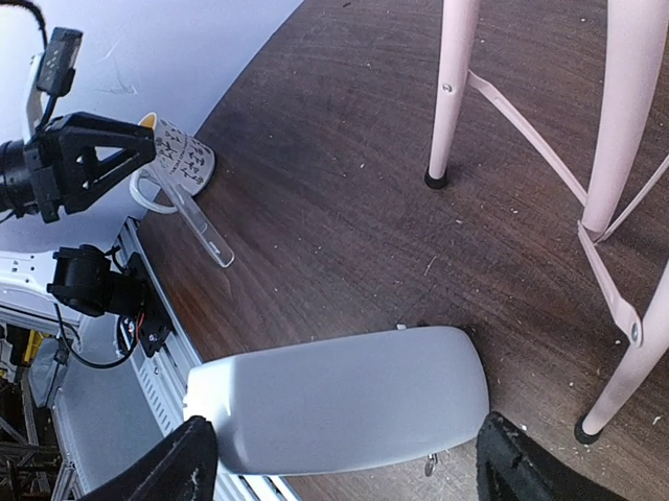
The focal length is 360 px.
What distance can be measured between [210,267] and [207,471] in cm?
37.2

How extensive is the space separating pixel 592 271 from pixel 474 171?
0.433 feet

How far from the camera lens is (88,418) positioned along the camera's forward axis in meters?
0.512

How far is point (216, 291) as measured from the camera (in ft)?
1.352

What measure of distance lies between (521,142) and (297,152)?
25.2 cm

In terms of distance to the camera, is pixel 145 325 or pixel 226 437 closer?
pixel 226 437

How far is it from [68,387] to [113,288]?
430mm

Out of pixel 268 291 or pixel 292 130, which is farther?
pixel 292 130

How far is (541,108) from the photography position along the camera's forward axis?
27.1cm

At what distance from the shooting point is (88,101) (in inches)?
18.37

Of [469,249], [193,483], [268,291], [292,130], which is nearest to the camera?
[193,483]

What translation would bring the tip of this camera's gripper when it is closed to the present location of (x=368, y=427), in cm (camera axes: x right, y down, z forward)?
(0.8, 0.4, 1.3)

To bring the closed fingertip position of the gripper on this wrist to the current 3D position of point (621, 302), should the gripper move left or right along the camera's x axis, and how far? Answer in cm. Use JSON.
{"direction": "right", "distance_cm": 9.9}

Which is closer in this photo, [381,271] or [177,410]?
[381,271]

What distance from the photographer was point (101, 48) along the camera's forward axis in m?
0.431

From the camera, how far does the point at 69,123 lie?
22.0 cm

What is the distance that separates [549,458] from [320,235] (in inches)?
12.12

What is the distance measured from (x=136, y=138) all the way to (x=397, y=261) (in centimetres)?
24.0

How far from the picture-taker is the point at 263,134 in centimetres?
46.2

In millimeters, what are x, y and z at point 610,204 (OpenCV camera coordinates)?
(144, -23, 149)

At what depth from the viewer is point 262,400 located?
0.099 metres

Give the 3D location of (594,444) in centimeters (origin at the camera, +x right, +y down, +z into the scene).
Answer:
(17.7, 13.7, 17.6)

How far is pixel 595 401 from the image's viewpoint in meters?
0.186

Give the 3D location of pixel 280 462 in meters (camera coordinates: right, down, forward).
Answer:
(-0.018, 0.064, 0.091)

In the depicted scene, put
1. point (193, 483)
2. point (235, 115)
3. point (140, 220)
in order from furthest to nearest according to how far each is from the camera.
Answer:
point (140, 220) > point (235, 115) > point (193, 483)

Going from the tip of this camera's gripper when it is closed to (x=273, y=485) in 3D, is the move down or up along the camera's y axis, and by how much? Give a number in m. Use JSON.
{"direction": "down", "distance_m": 0.179}

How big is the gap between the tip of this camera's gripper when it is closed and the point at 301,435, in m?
0.014
